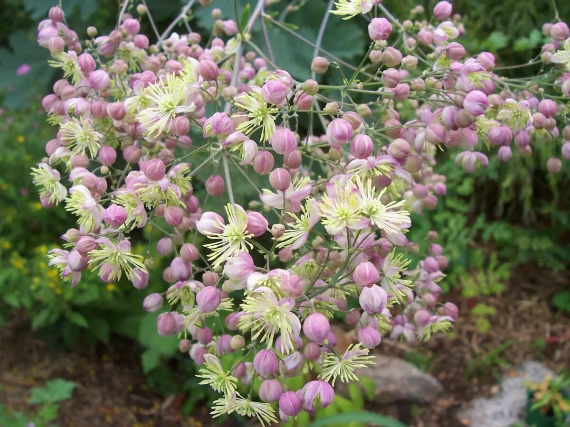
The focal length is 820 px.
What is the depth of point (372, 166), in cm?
60.7
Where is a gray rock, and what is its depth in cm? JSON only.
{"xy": [400, 381], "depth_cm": 121.0}
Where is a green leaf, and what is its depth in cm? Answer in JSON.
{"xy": [53, 392], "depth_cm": 105.8}
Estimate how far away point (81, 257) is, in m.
0.618
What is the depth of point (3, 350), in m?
1.293
